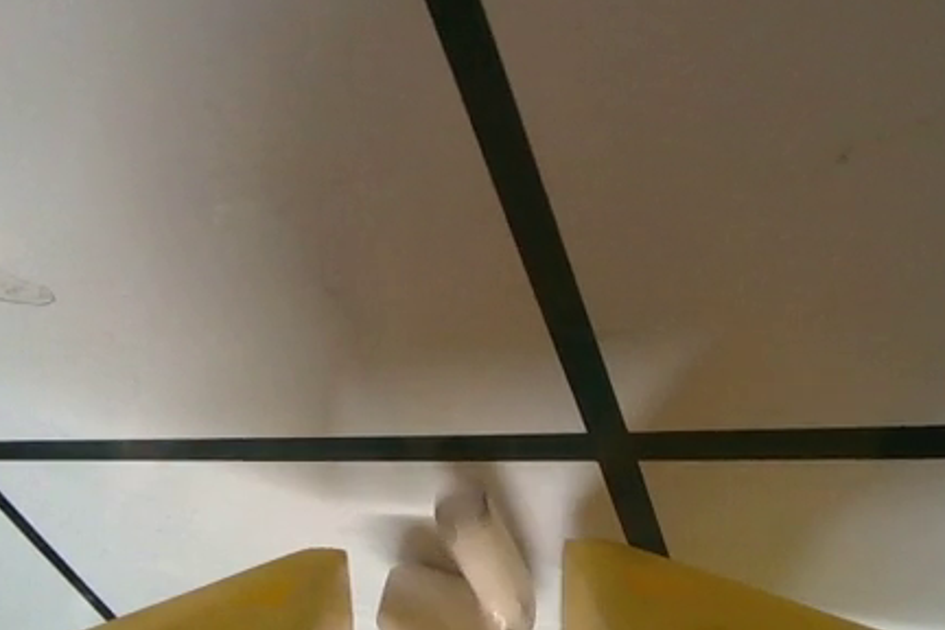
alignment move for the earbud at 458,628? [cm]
right by 0.0 centimeters / down by 0.4 centimeters

